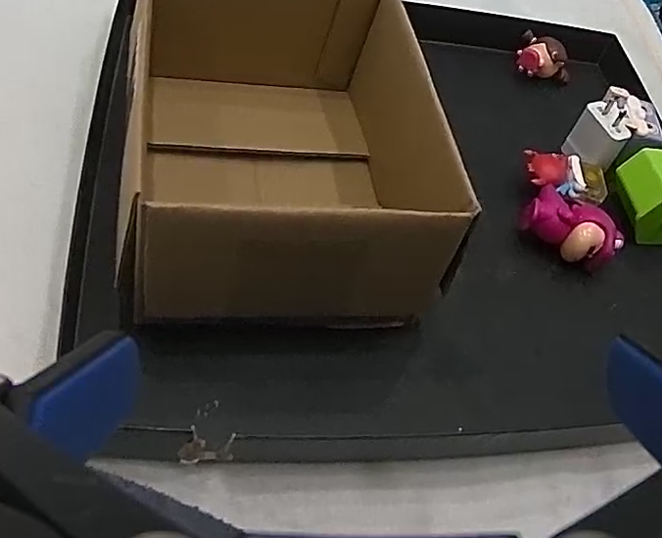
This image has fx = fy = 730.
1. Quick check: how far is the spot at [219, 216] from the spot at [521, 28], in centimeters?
Just about 37.0 centimeters.
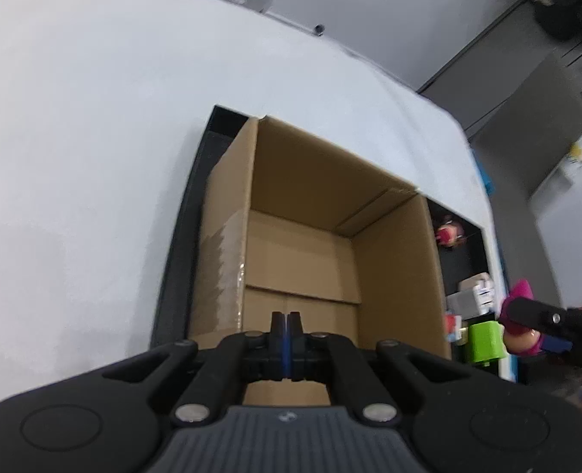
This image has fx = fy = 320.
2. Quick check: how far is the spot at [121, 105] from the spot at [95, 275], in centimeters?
Just about 16.6 centimeters.
